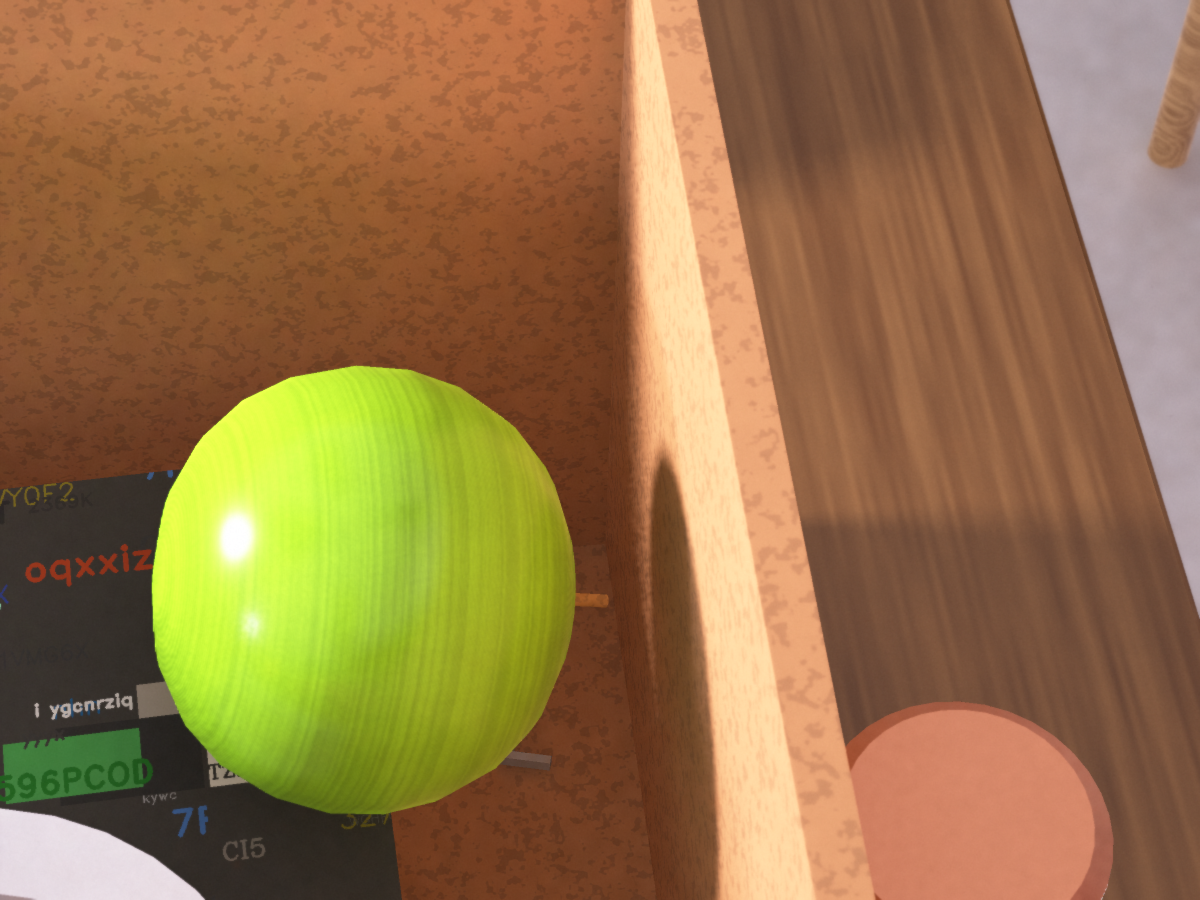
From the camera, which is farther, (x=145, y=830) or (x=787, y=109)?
(x=787, y=109)

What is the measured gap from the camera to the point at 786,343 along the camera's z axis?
0.688m

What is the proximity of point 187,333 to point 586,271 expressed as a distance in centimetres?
8.7

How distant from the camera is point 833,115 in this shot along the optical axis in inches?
28.97

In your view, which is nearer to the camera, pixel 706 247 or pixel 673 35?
pixel 706 247

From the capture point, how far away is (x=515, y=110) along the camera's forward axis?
513 millimetres

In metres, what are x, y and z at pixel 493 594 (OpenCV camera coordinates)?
(-0.019, 0.025, 0.451)

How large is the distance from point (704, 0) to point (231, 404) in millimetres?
246

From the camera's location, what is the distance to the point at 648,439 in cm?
52.1

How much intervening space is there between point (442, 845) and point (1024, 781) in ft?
0.586

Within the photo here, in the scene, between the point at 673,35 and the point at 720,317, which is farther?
the point at 673,35

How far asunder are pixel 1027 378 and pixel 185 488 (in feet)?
0.946

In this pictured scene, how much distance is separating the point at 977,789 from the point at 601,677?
0.176 metres

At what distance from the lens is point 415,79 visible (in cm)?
50.3

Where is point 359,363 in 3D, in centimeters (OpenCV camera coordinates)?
(-5.3, -1.9, 57.4)

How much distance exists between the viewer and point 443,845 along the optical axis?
0.597 metres

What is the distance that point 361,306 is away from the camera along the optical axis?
55.8 centimetres

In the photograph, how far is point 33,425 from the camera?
57.8cm

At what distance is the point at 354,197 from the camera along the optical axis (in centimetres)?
52.9

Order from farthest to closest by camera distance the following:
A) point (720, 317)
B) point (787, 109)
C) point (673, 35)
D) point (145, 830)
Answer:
point (787, 109)
point (145, 830)
point (673, 35)
point (720, 317)

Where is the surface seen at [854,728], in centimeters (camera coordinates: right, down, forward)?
(6.1, 6.7, 62.1)

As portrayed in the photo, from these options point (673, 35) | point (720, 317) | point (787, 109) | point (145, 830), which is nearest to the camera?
point (720, 317)

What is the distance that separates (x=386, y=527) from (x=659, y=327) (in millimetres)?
72
